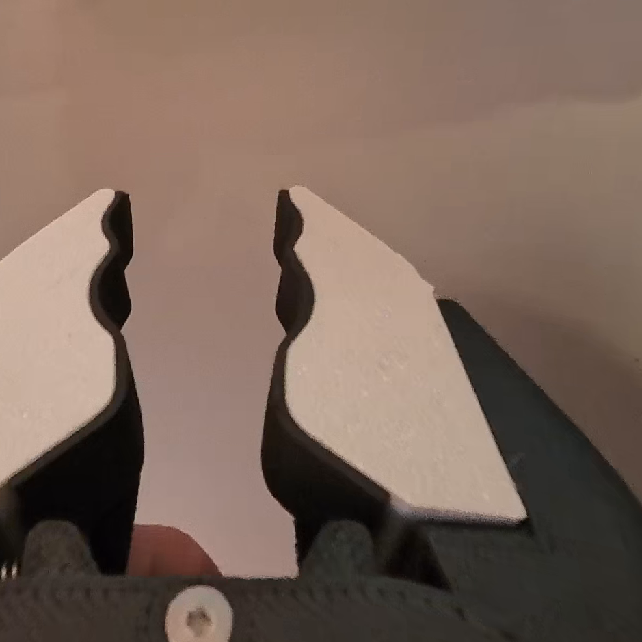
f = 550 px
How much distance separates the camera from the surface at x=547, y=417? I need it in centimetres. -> Roughly 8.3 centimetres
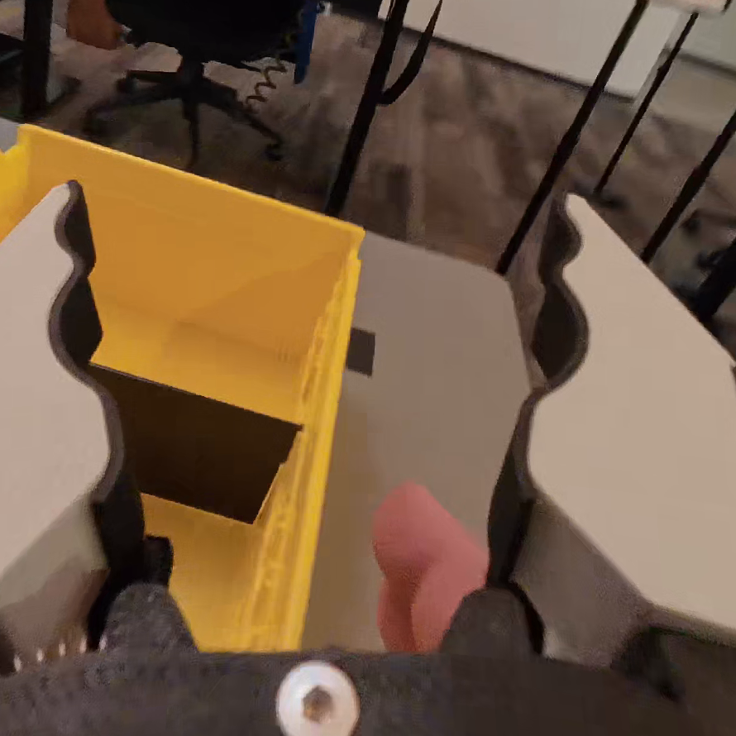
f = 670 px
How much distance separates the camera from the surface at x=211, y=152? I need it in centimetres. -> Roughly 215.3 centimetres
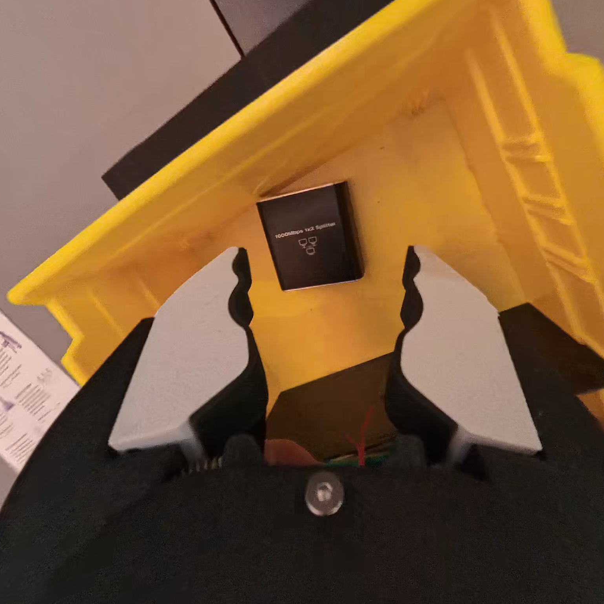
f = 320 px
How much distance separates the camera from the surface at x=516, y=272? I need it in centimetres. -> Roughly 17.2 centimetres
